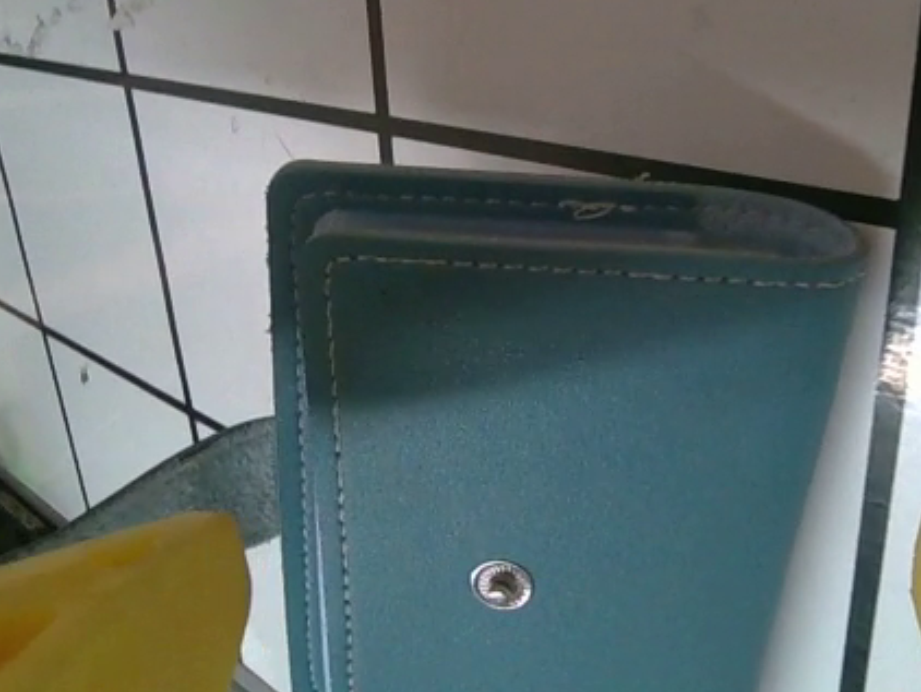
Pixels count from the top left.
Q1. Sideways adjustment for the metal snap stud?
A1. left by 1.1 centimetres

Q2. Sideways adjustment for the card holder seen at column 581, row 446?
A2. right by 0.1 centimetres

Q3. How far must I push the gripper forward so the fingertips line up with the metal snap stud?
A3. 2.1 centimetres

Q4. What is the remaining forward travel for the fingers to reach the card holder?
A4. 2.1 centimetres

